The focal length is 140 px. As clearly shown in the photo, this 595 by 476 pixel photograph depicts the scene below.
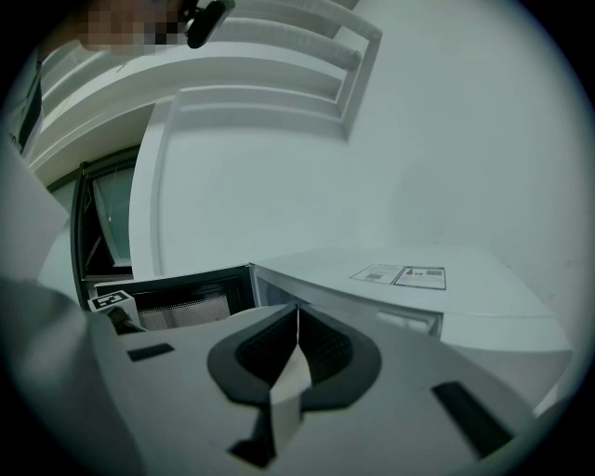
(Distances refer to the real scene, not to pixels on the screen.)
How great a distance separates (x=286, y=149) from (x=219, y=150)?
1.006 ft

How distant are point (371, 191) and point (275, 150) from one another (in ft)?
1.696

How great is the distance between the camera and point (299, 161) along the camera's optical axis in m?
0.635

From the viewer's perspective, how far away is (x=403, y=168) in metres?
0.481

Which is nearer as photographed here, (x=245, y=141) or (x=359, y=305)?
(x=359, y=305)

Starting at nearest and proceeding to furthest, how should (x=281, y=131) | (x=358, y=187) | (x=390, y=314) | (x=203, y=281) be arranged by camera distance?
(x=390, y=314) < (x=203, y=281) < (x=281, y=131) < (x=358, y=187)

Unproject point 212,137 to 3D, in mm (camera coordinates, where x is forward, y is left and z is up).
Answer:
(495, 382, 440)

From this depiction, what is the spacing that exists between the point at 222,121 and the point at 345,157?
0.680 m

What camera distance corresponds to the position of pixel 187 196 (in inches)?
17.94

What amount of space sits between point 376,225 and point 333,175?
13.50 inches

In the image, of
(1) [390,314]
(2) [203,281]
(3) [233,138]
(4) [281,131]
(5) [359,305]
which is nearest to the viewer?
(1) [390,314]

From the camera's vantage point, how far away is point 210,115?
1.602ft

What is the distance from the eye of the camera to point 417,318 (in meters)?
0.067

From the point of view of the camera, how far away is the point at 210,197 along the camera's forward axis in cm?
48.9

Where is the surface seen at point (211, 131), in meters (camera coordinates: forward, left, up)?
(0.493, 0.394, 0.474)

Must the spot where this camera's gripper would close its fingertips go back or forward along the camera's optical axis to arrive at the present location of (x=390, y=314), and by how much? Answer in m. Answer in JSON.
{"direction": "back", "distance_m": 0.024}

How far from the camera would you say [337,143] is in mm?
730

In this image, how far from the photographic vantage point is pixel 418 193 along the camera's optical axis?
44.4 centimetres

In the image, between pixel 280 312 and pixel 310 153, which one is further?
pixel 310 153

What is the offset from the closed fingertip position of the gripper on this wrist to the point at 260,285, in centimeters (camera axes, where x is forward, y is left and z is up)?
(20.7, 8.1, -6.5)

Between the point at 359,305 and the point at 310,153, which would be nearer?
the point at 359,305

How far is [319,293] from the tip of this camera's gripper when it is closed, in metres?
0.046

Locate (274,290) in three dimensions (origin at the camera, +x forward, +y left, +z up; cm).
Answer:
(34.8, 6.1, -14.2)

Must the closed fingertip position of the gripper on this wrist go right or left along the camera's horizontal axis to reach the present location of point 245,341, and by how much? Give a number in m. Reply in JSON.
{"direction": "left", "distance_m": 0.019}

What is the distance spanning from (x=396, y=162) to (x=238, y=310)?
2.611ft

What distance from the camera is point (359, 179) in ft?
2.375

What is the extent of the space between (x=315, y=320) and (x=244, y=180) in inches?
23.00
